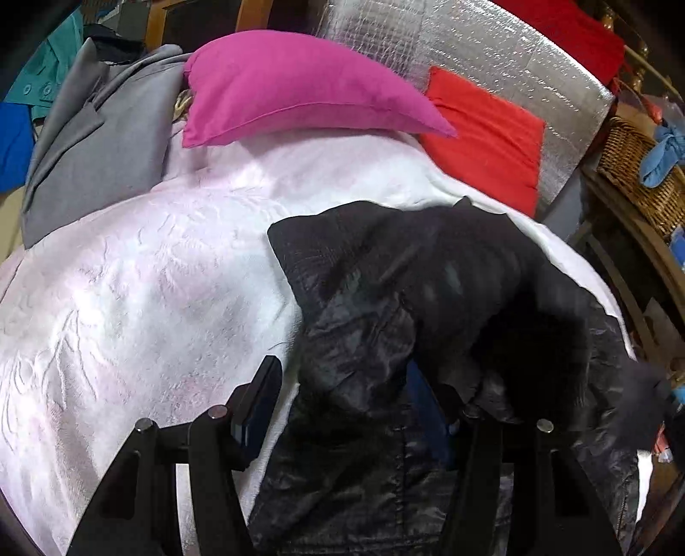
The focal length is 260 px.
Which of these two is further from the camera: pixel 553,213, pixel 250,435?
pixel 553,213
What is the direct line distance between pixel 235,370 and pixel 250,435 in millimetres?
94
Say the depth of pixel 465,89. Answer in millimetres.
512
From the camera, how far is pixel 308,461 in millimetres?
121
Distance of pixel 294,441 from the lens in millimetres?
129
Pixel 235,370: more than 200 mm from the lens or not? Answer yes or no.
No.
Please give distance of pixel 553,213 from pixel 294,441. Answer in millimetres.
1159
